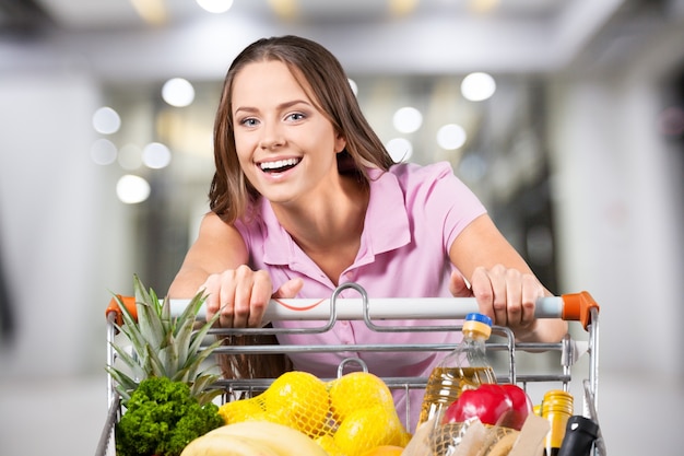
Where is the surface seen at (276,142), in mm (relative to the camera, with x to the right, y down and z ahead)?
(-143, -188, 1981)

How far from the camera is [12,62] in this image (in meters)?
10.2

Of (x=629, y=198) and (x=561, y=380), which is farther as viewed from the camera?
(x=629, y=198)

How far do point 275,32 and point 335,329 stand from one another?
26.0ft

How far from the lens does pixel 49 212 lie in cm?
991

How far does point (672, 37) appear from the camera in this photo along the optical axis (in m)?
9.79

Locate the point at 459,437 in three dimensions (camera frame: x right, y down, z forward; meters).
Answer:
(0.14, 0.25, 1.09)

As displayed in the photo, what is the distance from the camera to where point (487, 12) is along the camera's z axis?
31.4ft

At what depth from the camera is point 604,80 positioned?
32.6ft

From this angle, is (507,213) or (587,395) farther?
(507,213)

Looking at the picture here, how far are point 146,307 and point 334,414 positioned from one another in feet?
1.05

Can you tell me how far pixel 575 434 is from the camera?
1.10m

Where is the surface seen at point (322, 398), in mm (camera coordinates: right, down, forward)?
(-28, 251, 1326)

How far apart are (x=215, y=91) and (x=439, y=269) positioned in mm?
7754

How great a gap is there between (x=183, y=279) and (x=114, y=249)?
7996 mm

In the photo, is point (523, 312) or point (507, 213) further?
point (507, 213)

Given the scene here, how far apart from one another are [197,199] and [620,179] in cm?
454

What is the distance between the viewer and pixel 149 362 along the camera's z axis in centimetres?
132

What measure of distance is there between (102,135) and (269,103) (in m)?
8.32

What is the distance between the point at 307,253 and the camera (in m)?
2.24

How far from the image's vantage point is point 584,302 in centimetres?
139
